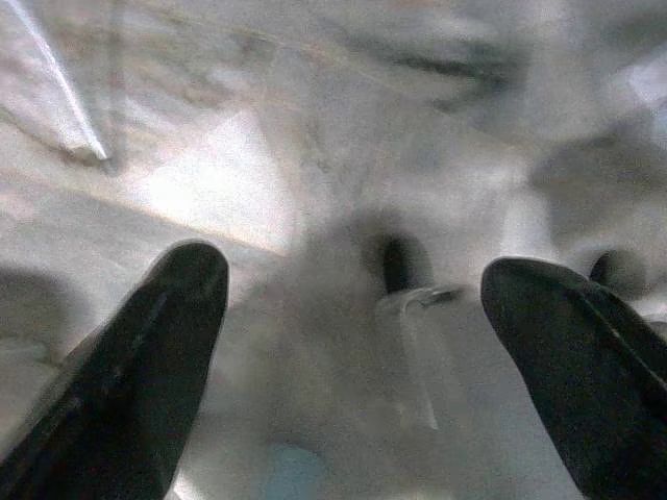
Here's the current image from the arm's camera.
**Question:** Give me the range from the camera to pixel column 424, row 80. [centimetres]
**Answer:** About 58.6 centimetres

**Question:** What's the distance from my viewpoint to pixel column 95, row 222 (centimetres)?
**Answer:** About 65.7 centimetres

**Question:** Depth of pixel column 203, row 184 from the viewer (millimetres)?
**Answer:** About 635 millimetres

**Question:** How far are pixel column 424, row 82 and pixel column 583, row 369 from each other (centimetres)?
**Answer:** About 57.8 centimetres

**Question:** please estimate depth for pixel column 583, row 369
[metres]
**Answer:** About 0.071 metres

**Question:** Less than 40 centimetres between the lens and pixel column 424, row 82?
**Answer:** No

